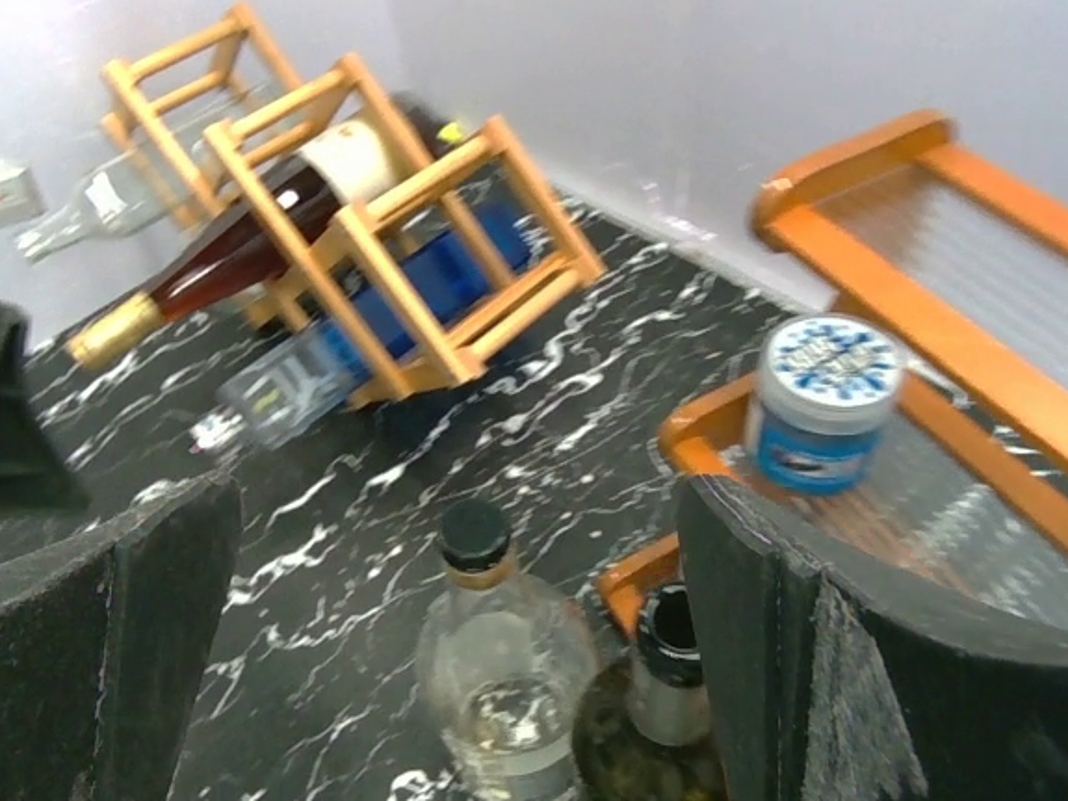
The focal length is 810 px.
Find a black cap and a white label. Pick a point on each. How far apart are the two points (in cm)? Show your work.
Black cap: at (476, 534), depth ≈ 30.2 cm
White label: at (346, 153), depth ≈ 61.4 cm
Difference in the image plane ≈ 26.0 cm
Depth difference = 61.4 − 30.2 = 31.2 cm
Straight-line distance = √(difference in the image plane² + depth difference²) = √(26.0² + 31.2²) = 40.6 cm
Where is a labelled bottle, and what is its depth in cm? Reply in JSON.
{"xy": [509, 660], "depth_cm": 35.5}
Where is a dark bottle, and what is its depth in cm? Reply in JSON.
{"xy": [651, 777], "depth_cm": 28.5}
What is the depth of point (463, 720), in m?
0.375
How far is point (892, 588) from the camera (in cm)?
9.0
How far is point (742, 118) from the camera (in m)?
0.678
